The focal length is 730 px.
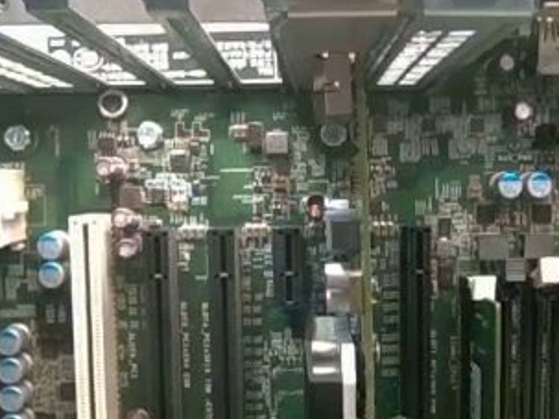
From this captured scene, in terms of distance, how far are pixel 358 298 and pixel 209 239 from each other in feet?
0.253

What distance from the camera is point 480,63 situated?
0.229 m

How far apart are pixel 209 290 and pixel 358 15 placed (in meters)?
0.128

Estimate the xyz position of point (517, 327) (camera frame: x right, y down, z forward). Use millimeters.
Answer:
(78, 39, 231)

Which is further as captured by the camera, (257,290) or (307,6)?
(257,290)

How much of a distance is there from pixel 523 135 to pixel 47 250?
156mm

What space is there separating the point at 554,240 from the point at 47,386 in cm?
17.2

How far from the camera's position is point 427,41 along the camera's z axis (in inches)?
5.98

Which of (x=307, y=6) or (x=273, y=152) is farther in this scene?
(x=273, y=152)

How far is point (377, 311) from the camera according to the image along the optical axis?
0.235 metres

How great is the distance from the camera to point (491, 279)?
21.5 centimetres

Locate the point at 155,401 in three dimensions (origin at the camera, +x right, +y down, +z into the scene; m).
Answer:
(-0.040, 0.062, 0.238)

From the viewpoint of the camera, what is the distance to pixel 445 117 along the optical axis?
0.765 feet

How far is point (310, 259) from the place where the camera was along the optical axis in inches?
9.31

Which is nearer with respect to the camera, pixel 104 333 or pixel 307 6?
pixel 307 6

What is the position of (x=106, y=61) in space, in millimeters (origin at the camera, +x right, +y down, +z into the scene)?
(-43, -37, 187)

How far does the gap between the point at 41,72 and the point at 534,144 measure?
0.149 metres

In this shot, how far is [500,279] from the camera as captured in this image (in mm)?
219

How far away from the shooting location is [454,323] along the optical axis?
23.4 centimetres

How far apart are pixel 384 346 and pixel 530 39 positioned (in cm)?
10.7

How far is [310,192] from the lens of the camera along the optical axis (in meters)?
0.236
